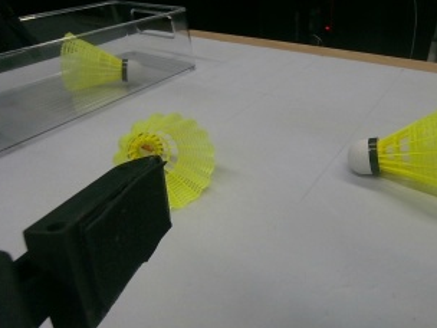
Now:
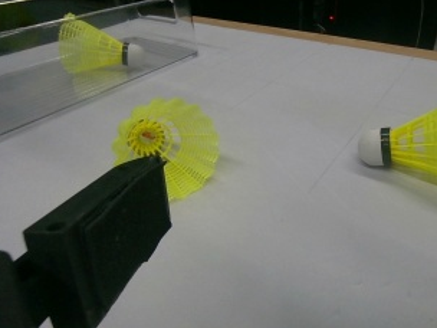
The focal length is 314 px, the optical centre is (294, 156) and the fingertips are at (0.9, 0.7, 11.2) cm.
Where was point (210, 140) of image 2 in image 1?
[206, 151]
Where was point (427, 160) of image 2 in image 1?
[412, 168]
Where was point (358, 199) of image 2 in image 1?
[348, 206]
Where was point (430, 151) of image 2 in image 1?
[415, 160]
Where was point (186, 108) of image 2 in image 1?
[183, 121]
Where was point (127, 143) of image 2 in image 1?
[127, 156]
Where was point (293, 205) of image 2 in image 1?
[286, 213]
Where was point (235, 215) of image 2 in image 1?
[230, 223]
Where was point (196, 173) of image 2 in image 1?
[193, 183]
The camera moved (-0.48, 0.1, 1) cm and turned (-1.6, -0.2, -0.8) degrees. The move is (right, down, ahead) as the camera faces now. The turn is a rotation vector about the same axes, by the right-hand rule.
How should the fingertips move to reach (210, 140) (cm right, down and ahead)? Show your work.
Same point in image 1: (206, 151)
Lens distortion: small
With the camera's turn undone = (206, 151) rotated by (1.6, 0.2, 0.8) degrees = (207, 141)
Shift in x = 207 - 210 = -3 px, too small to triangulate
Estimated depth ≈ 21.4 cm
Right of the camera = (x - centre x) · depth / focal length = (210 - 294) · 21.4 / 314 = -5.7 cm
Down from the camera = (y - centre y) · depth / focal length = (140 - 156) · 21.4 / 314 = -1.1 cm
From the fingertips = (right, down, depth) - fingertips = (-5.7, -1.1, 21.4) - (0.9, 0.7, 11.2) = (-6.6, -1.8, 10.2) cm
Between the fingers? no
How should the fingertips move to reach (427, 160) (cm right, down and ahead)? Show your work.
Same point in image 1: (412, 168)
Lens distortion: small
With the camera's turn undone = (412, 168) rotated by (1.6, 0.2, 0.8) degrees = (413, 161)
Shift in x = 413 - 427 = -14 px
Pixels from centre = 413 - 294 = 119 px
Depth = (focal length · move right - pixels from centre · move ahead) / shift = (314 · (-0.48) - 119 · 1) / (-14) = (-150.72 - 119) / (-14) = -269.72 / (-14) = 19.3 cm
Right of the camera = (x - centre x) · depth / focal length = (427 - 294) · 19.3 / 314 = 8.2 cm
Down from the camera = (y - centre y) · depth / focal length = (160 - 156) · 19.3 / 314 = 0.2 cm
From the fingertips = (right, down, depth) - fingertips = (8.2, 0.2, 19.3) - (0.9, 0.7, 11.2) = (7.3, -0.5, 8.1) cm
Between the fingers? no
